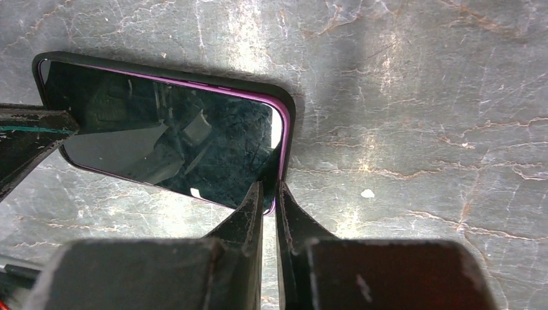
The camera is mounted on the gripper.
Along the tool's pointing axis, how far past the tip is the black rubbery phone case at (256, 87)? About 1.3 inches
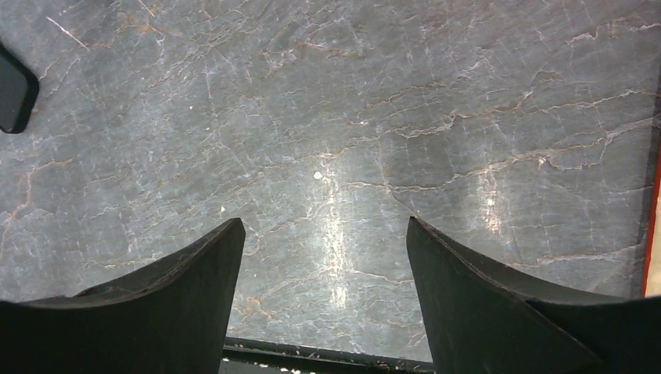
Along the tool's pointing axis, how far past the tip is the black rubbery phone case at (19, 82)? About 9.4 inches
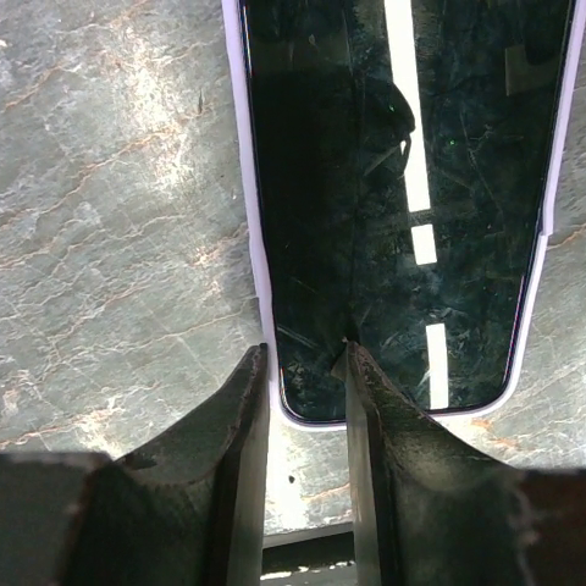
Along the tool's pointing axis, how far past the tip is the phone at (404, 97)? About 1.1 inches
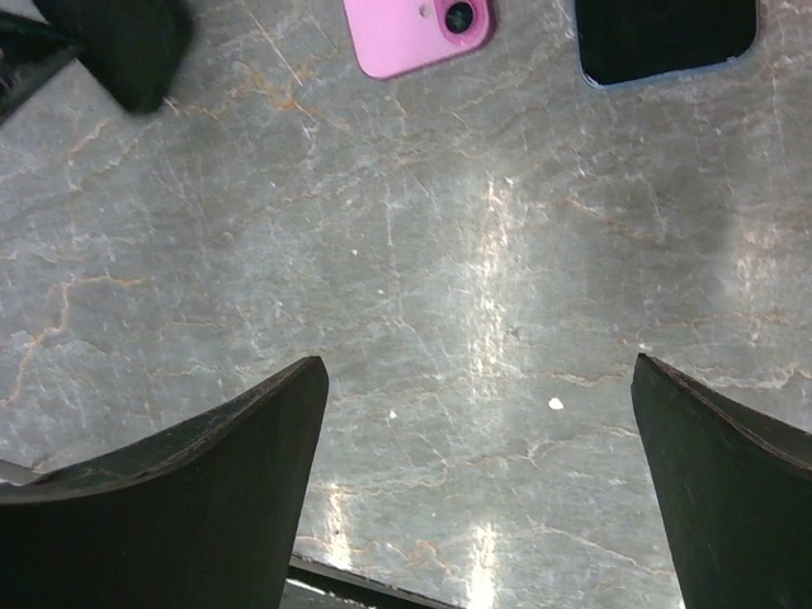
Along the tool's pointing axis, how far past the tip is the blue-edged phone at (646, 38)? About 5.7 inches
